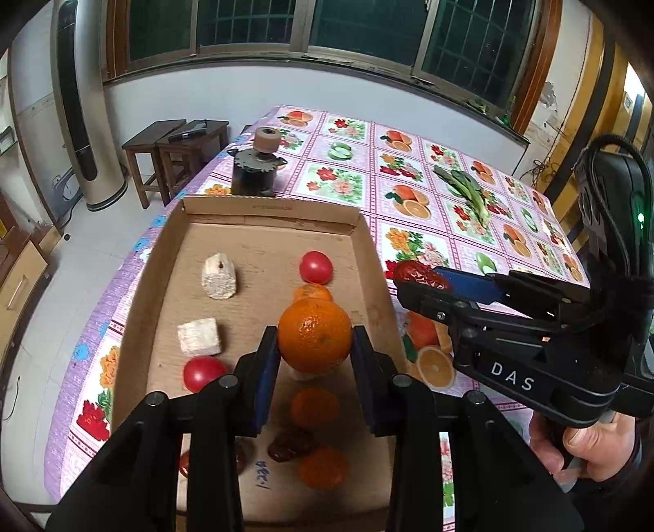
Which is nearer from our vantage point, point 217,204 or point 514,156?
point 217,204

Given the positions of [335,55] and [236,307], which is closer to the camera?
[236,307]

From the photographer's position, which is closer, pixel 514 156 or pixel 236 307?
pixel 236 307

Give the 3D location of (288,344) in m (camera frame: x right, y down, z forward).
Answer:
(-0.012, 0.033, 0.106)

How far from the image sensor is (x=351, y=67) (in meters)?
0.94

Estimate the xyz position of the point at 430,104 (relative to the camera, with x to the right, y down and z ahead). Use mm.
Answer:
(590, -840, 990)

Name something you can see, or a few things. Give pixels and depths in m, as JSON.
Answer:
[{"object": "large orange", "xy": [314, 336], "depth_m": 0.105}, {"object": "round stopper", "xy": [254, 170], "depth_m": 0.273}, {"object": "shallow cardboard box", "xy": [359, 229], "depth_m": 0.277}]

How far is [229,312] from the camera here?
20.8 cm

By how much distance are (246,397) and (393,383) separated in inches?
1.92

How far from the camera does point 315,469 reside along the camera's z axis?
12.3 cm

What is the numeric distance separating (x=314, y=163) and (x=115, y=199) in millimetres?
1731

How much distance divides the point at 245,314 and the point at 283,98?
51.16 inches

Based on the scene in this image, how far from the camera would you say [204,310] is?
0.20 meters

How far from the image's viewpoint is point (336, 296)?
9.47 inches

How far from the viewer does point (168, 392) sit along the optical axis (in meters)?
0.15

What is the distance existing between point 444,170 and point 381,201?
25.9cm

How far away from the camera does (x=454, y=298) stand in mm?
122

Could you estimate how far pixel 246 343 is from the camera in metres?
0.19
